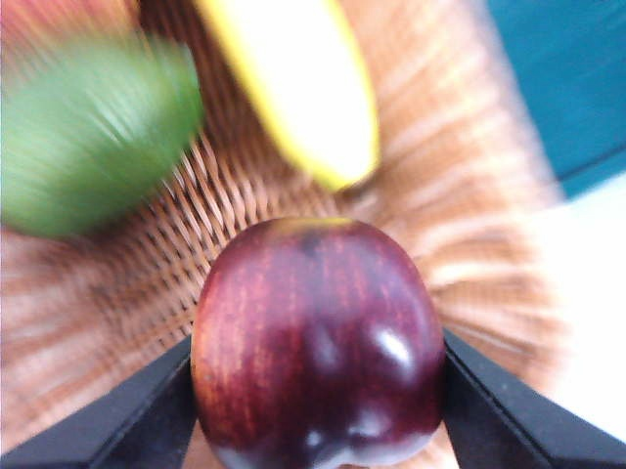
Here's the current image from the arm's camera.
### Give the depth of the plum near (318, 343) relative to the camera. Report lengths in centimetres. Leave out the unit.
8.7

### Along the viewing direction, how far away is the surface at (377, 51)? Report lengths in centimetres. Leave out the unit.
16.3

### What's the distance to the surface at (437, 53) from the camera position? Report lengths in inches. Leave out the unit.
5.6

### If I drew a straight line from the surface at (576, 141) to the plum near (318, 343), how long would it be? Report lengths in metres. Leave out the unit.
0.177

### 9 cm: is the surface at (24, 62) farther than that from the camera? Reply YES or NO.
YES

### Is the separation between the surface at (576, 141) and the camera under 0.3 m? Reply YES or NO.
YES

